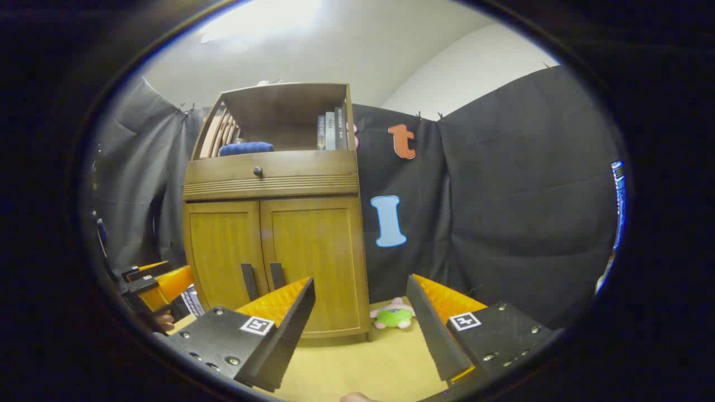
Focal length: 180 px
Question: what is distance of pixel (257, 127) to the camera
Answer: around 821 millimetres

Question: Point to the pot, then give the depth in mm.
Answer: not in view

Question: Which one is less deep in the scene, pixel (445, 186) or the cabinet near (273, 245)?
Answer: the cabinet near (273, 245)

